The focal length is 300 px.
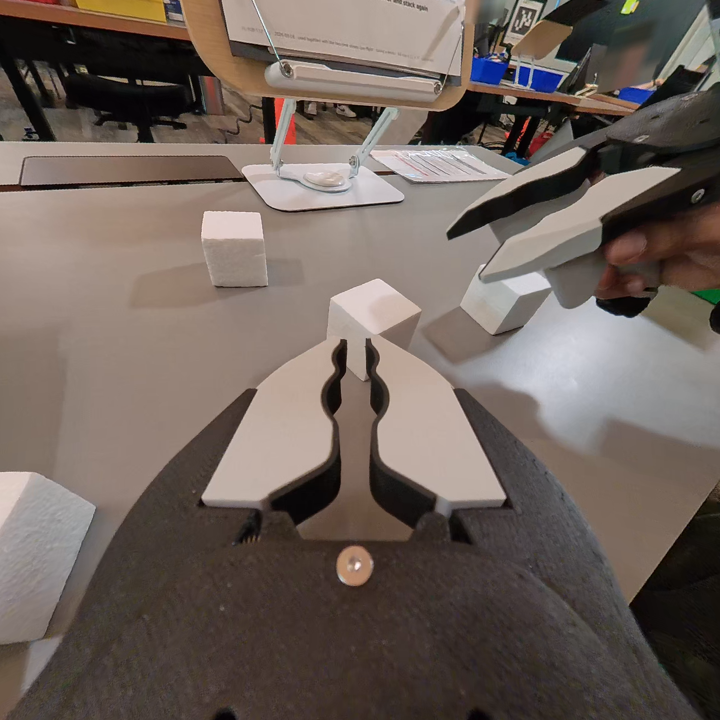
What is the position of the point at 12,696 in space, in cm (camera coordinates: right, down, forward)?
(-12.7, 12.3, 11.0)

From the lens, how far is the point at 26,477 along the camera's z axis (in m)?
0.114

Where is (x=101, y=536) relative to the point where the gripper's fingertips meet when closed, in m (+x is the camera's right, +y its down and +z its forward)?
(-0.123, 0.094, 0.001)

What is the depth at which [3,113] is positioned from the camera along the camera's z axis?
93.86 inches

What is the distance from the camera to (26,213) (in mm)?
313

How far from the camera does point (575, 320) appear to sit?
32.7 cm

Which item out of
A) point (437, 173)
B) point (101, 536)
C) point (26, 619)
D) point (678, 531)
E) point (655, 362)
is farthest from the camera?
point (437, 173)

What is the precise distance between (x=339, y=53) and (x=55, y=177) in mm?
374

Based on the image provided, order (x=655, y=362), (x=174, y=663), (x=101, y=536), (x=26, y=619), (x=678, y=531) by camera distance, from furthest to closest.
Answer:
(x=655, y=362) → (x=678, y=531) → (x=101, y=536) → (x=26, y=619) → (x=174, y=663)

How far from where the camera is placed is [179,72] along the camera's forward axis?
137.2 centimetres

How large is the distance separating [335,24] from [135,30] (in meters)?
1.396

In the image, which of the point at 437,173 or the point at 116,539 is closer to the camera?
the point at 116,539

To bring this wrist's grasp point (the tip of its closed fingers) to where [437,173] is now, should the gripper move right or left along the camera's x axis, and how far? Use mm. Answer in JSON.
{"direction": "right", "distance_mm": 157}

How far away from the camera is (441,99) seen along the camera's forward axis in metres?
0.394

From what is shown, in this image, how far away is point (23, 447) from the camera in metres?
0.166

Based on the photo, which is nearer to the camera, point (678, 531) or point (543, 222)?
point (543, 222)

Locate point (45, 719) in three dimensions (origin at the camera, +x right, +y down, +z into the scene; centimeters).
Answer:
(-4.0, 4.6, 3.8)

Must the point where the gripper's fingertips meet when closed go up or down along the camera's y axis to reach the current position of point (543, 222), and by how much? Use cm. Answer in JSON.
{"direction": "up", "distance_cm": 6.4}

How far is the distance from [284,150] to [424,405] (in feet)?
2.131

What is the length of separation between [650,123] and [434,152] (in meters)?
0.647

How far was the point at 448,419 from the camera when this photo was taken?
83mm

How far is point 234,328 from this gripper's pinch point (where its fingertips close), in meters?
0.147

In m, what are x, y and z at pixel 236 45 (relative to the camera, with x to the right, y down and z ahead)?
(-0.112, -0.285, 0.273)

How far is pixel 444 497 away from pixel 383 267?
0.312 meters

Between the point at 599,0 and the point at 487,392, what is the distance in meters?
2.819

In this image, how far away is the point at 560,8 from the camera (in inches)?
70.04
